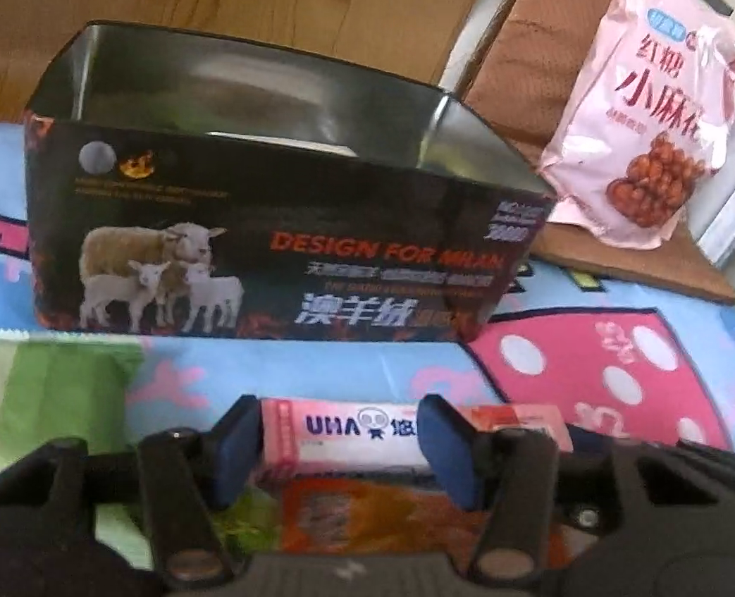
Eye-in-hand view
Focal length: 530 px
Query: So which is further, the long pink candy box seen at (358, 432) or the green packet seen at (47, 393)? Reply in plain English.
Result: Of the long pink candy box seen at (358, 432) and the green packet seen at (47, 393), the more remote from the camera is the long pink candy box.
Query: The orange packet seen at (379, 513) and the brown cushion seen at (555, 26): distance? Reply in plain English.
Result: distance from the orange packet seen at (379, 513) to the brown cushion seen at (555, 26) is roughly 36.9 cm
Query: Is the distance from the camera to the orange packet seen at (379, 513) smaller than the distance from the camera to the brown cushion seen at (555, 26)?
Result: yes
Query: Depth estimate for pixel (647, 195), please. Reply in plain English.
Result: As far as I can tell, pixel (647, 195) is 37.5 cm from the camera.
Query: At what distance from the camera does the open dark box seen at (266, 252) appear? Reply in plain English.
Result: The open dark box seen at (266, 252) has a depth from the camera of 17.4 cm.
